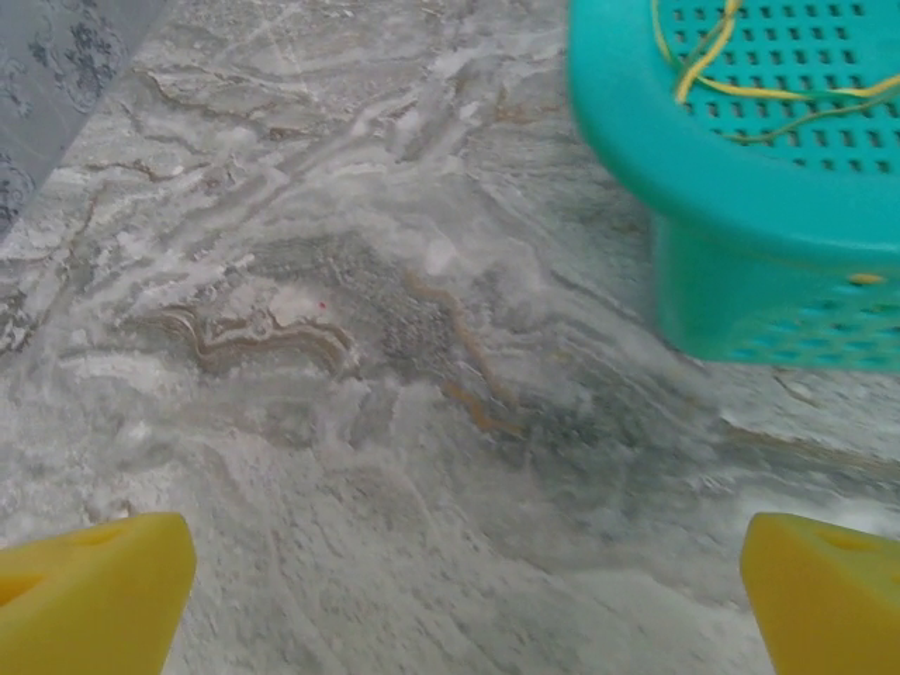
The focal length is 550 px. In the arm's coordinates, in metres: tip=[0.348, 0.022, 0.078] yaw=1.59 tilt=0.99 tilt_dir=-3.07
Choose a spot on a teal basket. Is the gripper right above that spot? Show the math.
Teal basket: pixel (776, 235)
Where the gripper would land: (485, 588)
Offset right in the image ≈ 0.040 m
Offset up in the image ≈ 0.025 m
Image right, in the arm's axes = (cos(yaw), sin(yaw)) = (cos(1.59), sin(1.59)) = (-0.019, 1.000)
Image up, in the arm's axes = (-sin(yaw), cos(yaw)) = (-1.000, -0.019)
Move = offset right × image right + offset up × image up = 0.040 × (-0.019, 1.000) + 0.025 × (-1.000, -0.019) = (-0.026, 0.040) m
Target = tip + move = (0.348, 0.022) + (-0.026, 0.040) = (0.322, 0.062) m
Distance to move = √((-0.026)² + 0.040²) = 0.048 m
Lined up (within 0.02 m)? 0.048 ≥ 0.02, so no
